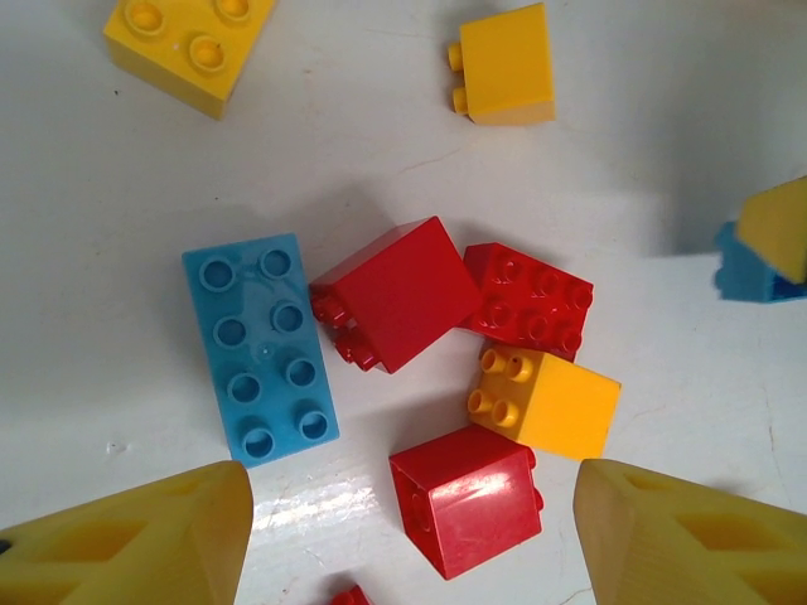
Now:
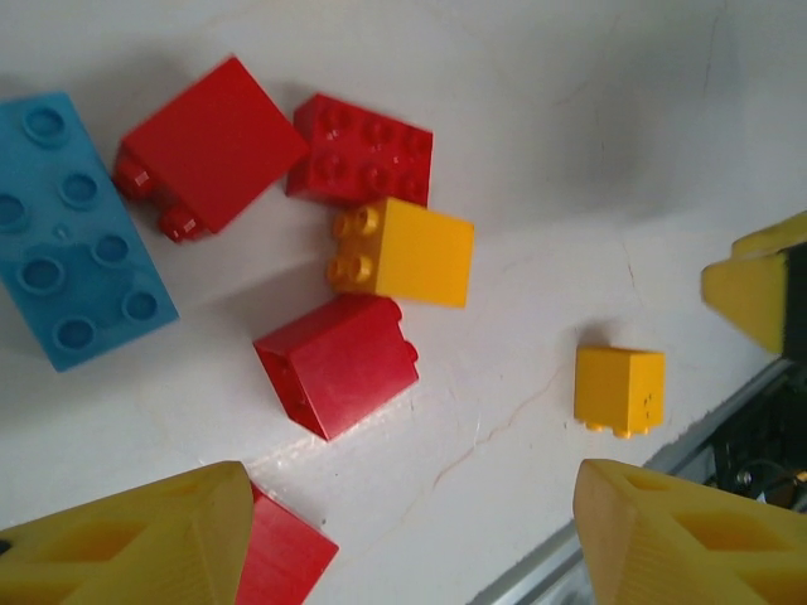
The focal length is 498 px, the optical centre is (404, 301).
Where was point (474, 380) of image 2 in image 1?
hidden
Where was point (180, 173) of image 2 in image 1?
[373, 318]
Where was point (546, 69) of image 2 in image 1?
[711, 220]
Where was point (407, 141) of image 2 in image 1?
[569, 293]
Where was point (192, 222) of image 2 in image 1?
[371, 357]
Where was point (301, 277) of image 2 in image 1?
[444, 402]
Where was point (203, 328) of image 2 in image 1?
[350, 437]
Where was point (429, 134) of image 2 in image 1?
[590, 286]
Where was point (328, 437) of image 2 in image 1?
[448, 576]
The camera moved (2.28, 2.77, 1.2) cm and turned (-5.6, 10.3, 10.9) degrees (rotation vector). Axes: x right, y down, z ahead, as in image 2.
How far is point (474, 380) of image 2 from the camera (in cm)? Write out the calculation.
Same point in image 1: hidden, so can't triangulate
Estimated depth ≈ 22.5 cm
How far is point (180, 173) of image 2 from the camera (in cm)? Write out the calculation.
Same point in image 1: (373, 318)
Lens distortion: small
With the camera's turn undone = (373, 318) rotated by (5.6, -10.3, -10.9) degrees = (281, 284)
Shift in y = 284 − 173 = 111 px
Pixels from centre = 284 − 301 = -17 px
Depth = (focal length × move down − pixels from centre × move ahead) ÷ shift = (498 × 2.77 − (-17) × 1.2) ÷ 111 = (1379.46 − (-20.4)) ÷ 111 = 1399.86 ÷ 111 = 12.6 cm
